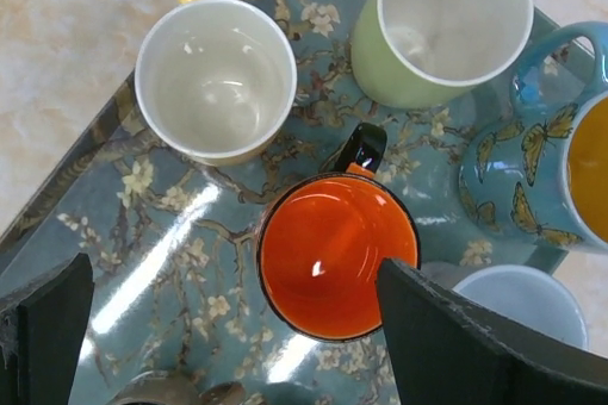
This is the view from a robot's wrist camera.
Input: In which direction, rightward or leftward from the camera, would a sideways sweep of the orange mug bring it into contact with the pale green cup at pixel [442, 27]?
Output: rightward
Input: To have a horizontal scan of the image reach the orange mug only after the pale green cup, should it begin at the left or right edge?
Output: right
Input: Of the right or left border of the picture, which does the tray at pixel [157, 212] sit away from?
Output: right
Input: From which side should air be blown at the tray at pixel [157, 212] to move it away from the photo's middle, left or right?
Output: right
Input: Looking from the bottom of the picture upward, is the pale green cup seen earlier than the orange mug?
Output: no
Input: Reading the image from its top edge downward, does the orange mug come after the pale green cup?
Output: yes
